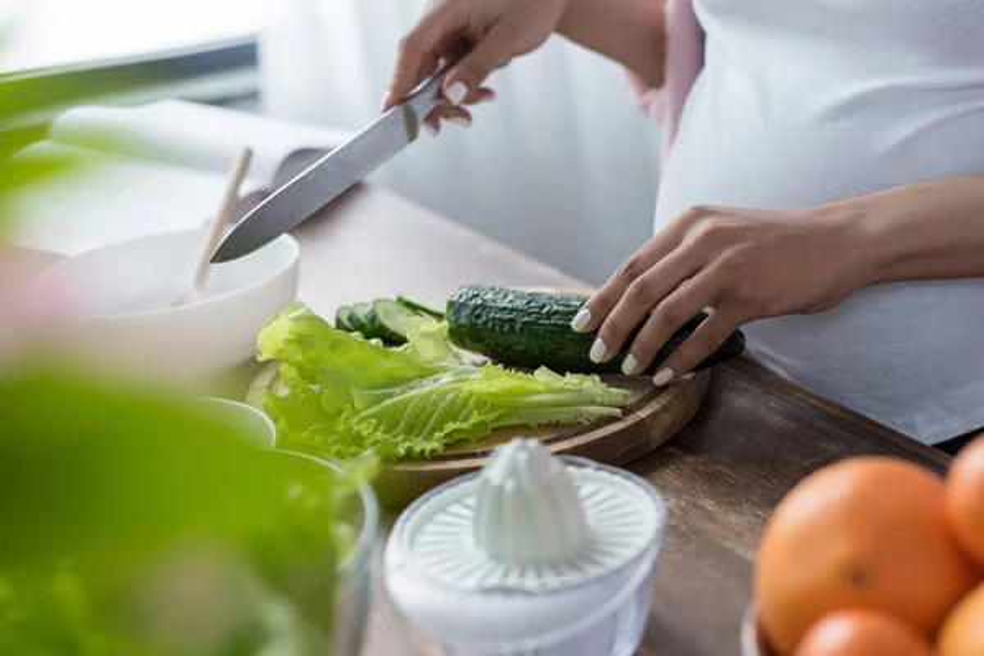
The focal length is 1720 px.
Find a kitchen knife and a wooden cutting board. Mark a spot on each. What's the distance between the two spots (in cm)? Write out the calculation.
Kitchen knife: pixel (333, 173), depth ≈ 115.7 cm
Wooden cutting board: pixel (563, 440), depth ≈ 103.8 cm
Difference across the image ≈ 22.8 cm
Depth difference = 115.7 - 103.8 = 11.9 cm
Total distance = √(difference across the image² + depth difference²) = √(22.8² + 11.9²) = 25.7 cm
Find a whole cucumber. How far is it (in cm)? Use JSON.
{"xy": [548, 332], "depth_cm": 110.5}
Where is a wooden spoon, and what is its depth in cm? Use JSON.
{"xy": [217, 230], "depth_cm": 120.6}
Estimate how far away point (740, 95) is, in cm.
122.7
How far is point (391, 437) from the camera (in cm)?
103.0
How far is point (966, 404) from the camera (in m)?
1.142
